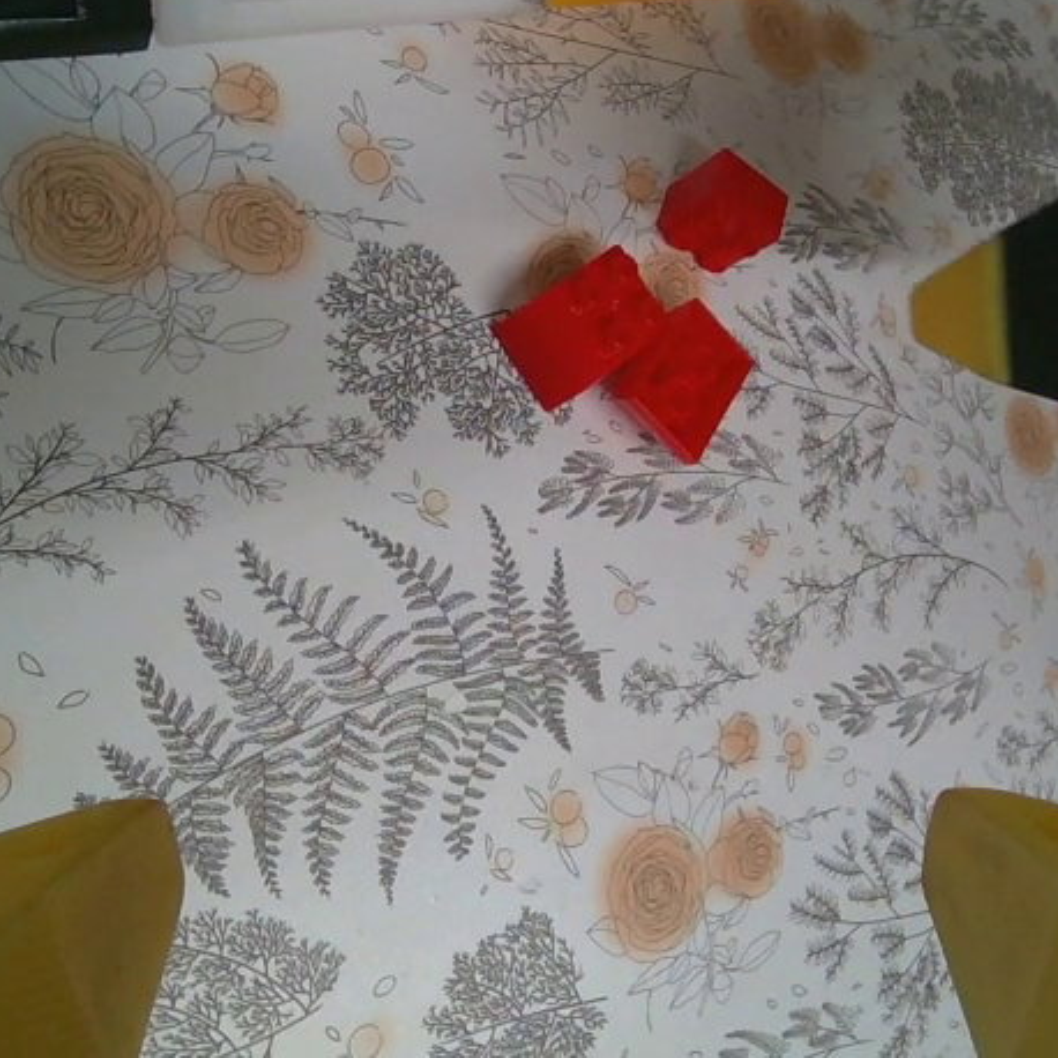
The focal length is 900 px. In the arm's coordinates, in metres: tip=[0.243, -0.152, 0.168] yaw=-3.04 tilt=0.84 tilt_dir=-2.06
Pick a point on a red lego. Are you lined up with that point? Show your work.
Red lego: pixel (724, 213)
Spot straight below the gripper: (220, 758)
Offset right in the image: about 0.146 m
Offset up in the image: about 0.174 m
Image right, in the arm's axes = (cos(yaw), sin(yaw)) = (cos(-3.04), sin(-3.04)) = (-0.995, -0.101)
Image up, in the arm's axes = (-sin(yaw), cos(yaw)) = (0.101, -0.995)
Move = offset right * image right + offset up * image up = 0.146 * (-0.995, -0.101) + 0.174 * (0.101, -0.995) = (-0.128, -0.188) m
New position = tip + move = (0.243, -0.152) + (-0.128, -0.188) = (0.115, -0.340) m
Distance to move = sqrt((-0.128)^2 + (-0.188)^2) = 0.227 m
Lined up (within 0.02 m)? 0.227 >= 0.02, so no
